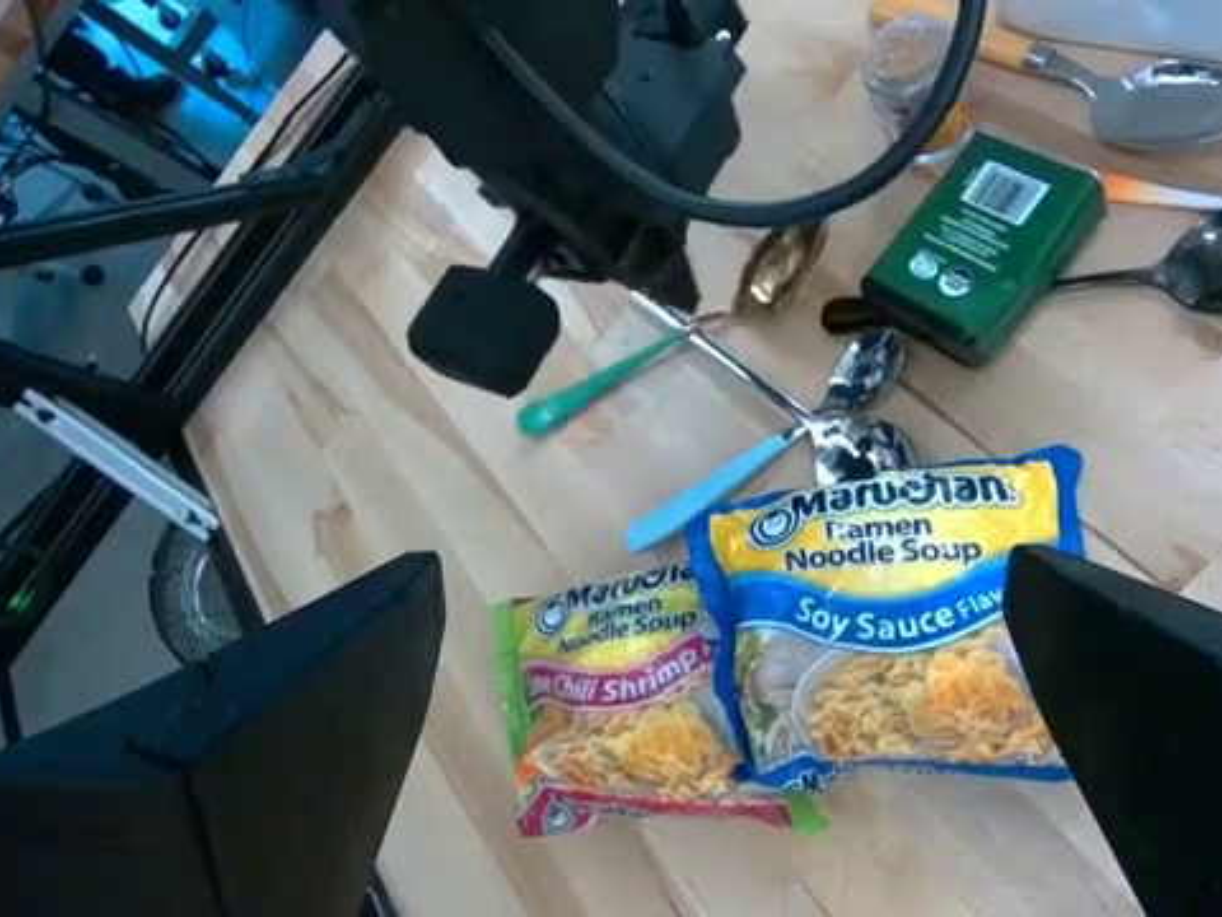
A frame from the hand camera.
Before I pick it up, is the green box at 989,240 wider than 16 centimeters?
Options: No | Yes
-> No
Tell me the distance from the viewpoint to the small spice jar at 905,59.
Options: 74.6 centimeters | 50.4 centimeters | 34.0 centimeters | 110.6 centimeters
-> 34.0 centimeters
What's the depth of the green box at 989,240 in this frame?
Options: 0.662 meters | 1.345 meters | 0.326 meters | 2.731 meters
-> 0.326 meters
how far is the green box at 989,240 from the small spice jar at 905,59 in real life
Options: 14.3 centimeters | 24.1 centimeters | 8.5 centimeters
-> 8.5 centimeters
